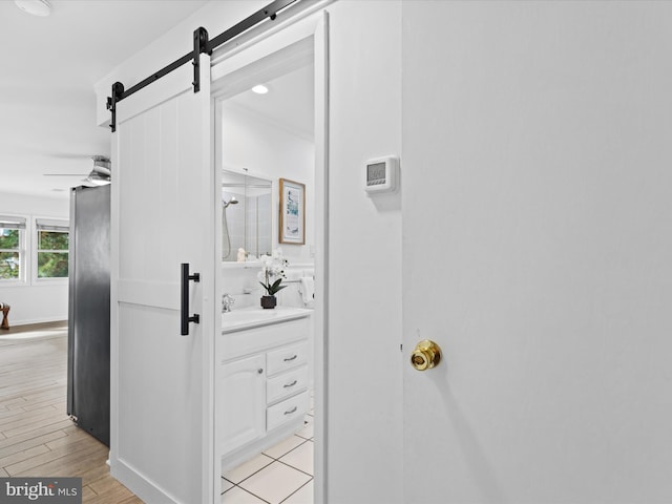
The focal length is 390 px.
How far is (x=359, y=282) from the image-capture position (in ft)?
3.84

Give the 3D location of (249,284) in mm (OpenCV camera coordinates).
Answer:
(-662, 245, 2986)

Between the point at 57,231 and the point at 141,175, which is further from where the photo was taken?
the point at 57,231

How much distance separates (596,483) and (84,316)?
10.2 feet

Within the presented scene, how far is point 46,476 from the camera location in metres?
2.24

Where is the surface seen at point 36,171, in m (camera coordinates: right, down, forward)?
(-4.07, -1.09, 5.30)

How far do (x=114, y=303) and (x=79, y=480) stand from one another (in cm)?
99

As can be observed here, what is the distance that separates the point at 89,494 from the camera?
6.73 ft

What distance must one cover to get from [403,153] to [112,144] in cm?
201

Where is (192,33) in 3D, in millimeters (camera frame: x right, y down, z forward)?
(-646, -986, 1760)

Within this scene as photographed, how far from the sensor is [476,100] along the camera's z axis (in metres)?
0.80

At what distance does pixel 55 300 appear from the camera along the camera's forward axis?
7680mm

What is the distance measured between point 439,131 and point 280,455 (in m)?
2.27

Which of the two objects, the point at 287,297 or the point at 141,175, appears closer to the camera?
the point at 141,175

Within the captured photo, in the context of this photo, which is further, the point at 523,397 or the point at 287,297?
the point at 287,297

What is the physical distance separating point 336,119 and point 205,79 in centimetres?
76

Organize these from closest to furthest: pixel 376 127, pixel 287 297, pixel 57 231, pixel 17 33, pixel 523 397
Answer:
pixel 523 397, pixel 376 127, pixel 17 33, pixel 287 297, pixel 57 231

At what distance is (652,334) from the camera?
624 millimetres

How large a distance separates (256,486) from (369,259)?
5.36 feet

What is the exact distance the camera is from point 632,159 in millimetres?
640

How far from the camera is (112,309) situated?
2.21 metres

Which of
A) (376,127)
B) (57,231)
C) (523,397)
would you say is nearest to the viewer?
(523,397)

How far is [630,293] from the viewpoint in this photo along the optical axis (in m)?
0.64
